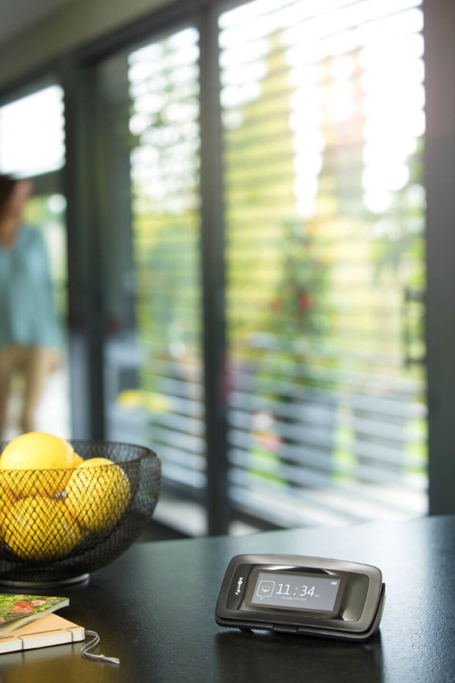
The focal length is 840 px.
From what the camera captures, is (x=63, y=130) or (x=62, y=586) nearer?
(x=62, y=586)

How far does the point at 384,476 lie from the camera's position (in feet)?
7.36

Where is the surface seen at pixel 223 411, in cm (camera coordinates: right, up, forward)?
(-1, -23, 275)

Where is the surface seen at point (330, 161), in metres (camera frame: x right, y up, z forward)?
(0.29, 0.50, 2.33)

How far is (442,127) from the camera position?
181cm

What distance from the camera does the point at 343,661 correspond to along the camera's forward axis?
0.78 m

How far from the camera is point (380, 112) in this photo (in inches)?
85.4

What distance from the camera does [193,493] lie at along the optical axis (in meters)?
2.95

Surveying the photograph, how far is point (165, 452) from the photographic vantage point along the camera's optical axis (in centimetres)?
312

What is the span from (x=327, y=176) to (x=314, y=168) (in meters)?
0.06

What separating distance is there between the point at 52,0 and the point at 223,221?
1353mm

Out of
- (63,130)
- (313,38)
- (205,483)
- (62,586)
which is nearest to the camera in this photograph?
(62,586)

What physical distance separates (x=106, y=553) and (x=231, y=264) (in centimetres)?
180

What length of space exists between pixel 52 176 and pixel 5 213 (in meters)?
0.36

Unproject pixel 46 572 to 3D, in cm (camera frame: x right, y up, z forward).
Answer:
(-21, -27, 97)

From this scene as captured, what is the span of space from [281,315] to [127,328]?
948mm

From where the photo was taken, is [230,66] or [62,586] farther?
[230,66]

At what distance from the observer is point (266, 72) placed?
8.30 ft

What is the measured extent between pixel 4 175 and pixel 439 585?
3416 millimetres

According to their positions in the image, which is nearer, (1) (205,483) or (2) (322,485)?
(2) (322,485)

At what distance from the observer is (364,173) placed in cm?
224

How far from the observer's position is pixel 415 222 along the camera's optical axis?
2.09 meters

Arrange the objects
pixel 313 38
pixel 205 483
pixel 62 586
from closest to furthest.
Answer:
pixel 62 586
pixel 313 38
pixel 205 483
